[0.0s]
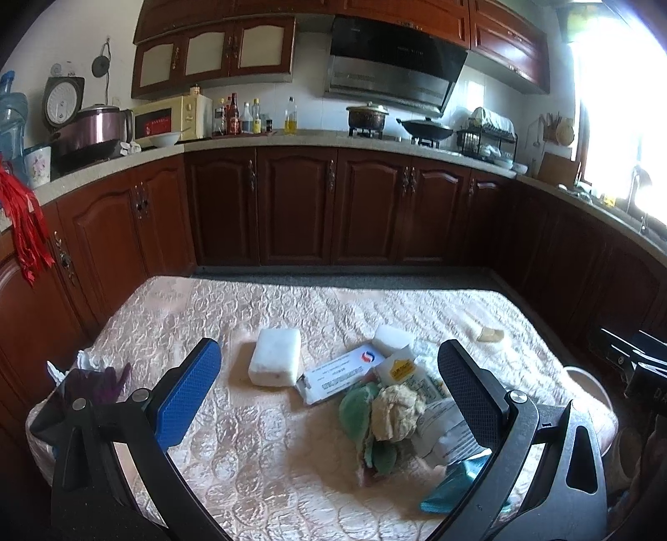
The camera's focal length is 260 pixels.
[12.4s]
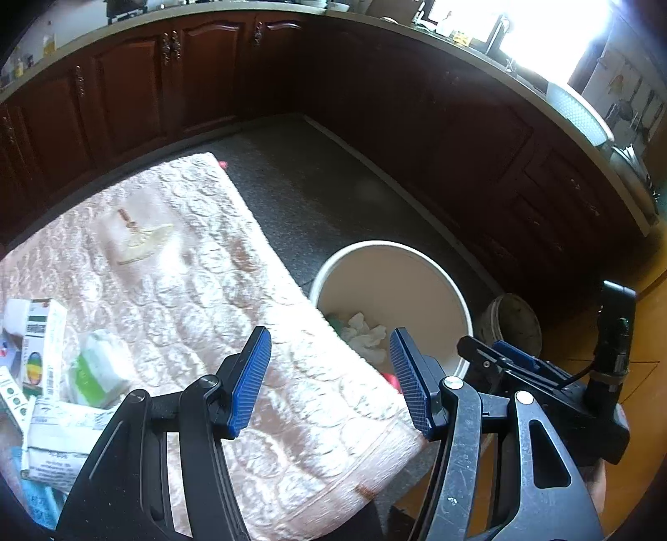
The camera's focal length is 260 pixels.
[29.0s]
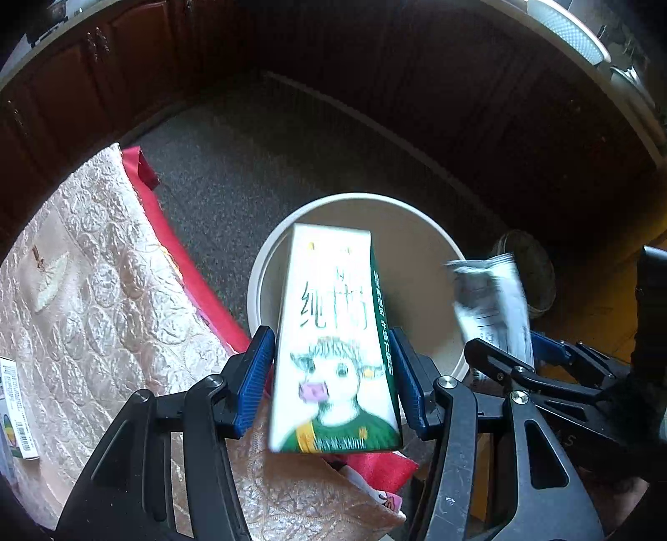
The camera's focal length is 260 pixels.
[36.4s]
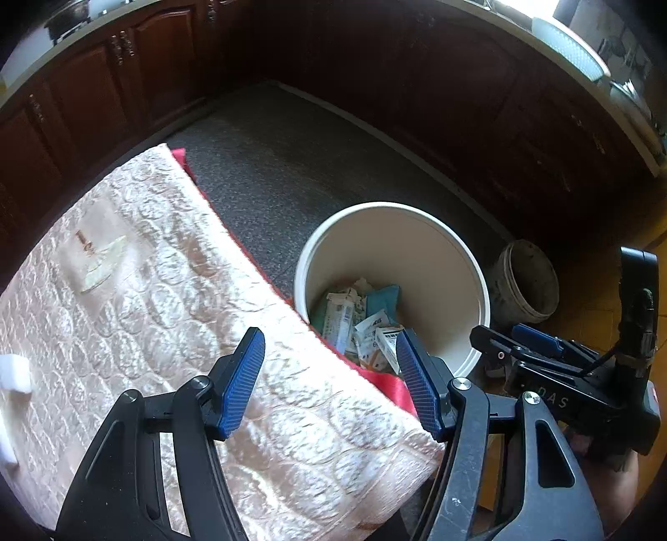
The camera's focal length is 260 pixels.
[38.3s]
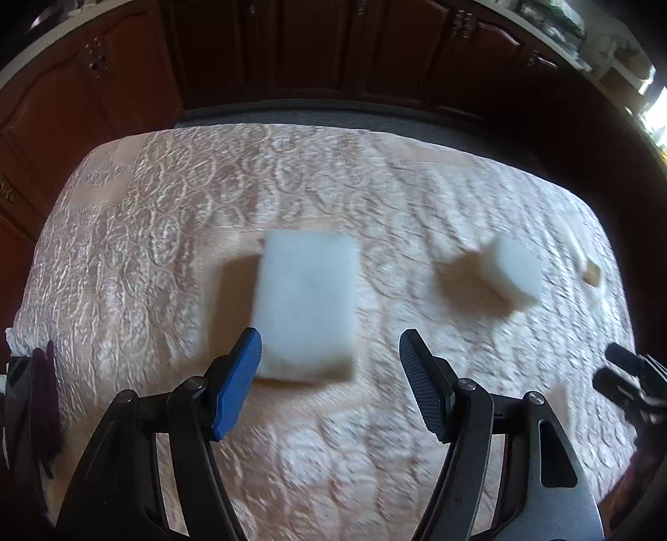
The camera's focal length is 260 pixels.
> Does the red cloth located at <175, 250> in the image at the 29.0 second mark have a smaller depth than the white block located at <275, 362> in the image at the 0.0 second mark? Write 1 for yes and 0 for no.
1
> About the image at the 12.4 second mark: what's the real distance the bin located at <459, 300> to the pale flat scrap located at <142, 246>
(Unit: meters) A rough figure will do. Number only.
0.5
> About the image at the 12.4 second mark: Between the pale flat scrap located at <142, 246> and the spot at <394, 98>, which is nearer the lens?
pale flat scrap located at <142, 246>
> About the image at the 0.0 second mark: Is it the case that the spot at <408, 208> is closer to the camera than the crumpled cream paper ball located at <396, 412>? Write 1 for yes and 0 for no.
0
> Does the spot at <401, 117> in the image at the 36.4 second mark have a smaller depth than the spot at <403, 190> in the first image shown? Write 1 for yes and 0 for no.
1
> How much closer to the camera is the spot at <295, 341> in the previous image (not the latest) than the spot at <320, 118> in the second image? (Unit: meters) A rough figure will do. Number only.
1.2
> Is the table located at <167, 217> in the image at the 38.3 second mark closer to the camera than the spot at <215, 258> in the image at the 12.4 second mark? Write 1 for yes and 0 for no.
1
